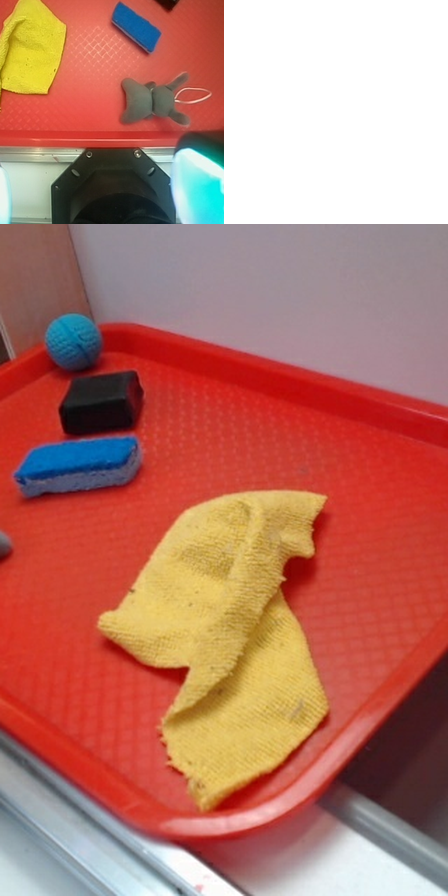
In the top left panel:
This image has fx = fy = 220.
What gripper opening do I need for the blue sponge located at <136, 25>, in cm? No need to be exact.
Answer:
3
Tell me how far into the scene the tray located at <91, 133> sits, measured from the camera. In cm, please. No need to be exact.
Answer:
29
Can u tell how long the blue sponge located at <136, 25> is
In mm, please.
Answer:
69
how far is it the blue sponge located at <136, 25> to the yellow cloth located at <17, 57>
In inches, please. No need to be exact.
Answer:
6
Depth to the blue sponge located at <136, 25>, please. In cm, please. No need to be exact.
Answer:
28
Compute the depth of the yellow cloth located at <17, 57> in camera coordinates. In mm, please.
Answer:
291
